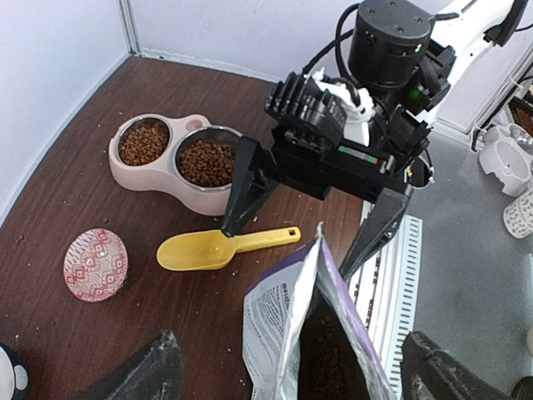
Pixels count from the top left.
Prompt: Tell me the along-axis distance from the gripper's tips to the yellow scoop.
1. 0.291 meters 2. 0.121 meters 3. 0.188 meters
Response: 1. 0.291 meters

Prompt: Is the kibble @ (205, 164) left or right of the gripper, and by how much?
1. 0.143 meters to the right 2. 0.143 meters to the left
Response: 2. 0.143 meters to the left

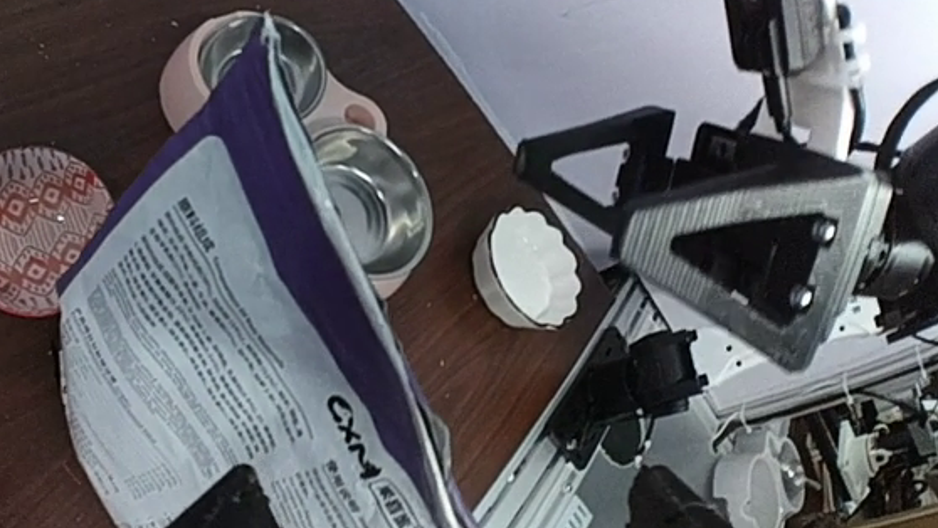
Prompt: Tell me the along-axis distance from the gripper's tips to the red-patterned bowl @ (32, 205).
1. 0.236 meters 2. 0.491 meters
Response: 1. 0.236 meters

Prompt: Is the red-patterned bowl left or right of the gripper, and by how much?
1. 0.298 meters to the right 2. 0.298 meters to the left
Response: 2. 0.298 meters to the left

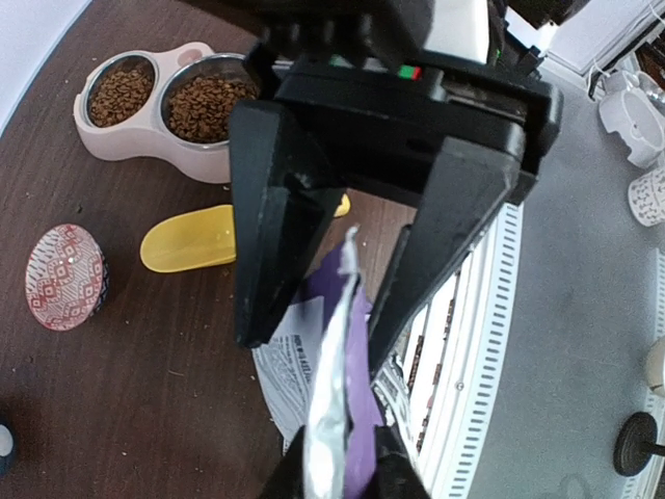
Prompt: Tell me the along-axis distance from the gripper's tips to the yellow scoop.
1. 0.249 meters 2. 0.159 meters 3. 0.388 meters 4. 0.604 meters
Response: 1. 0.249 meters

Prompt: Is the yellow scoop left or right of the gripper, and by how much?
1. 0.153 meters to the left 2. 0.153 meters to the right
Response: 1. 0.153 meters to the left

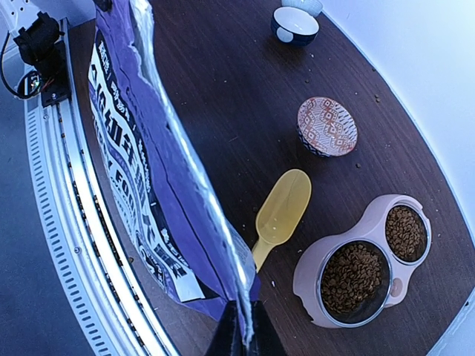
Prompt: Tell me the along-axis distance from the gripper's tips to the yellow scoop.
1. 0.124 meters 2. 0.247 meters
Response: 2. 0.247 meters

Prompt: Is the yellow scoop left or right of the gripper, and by how much?
1. 0.053 meters to the right 2. 0.053 meters to the left
Response: 1. 0.053 meters to the right

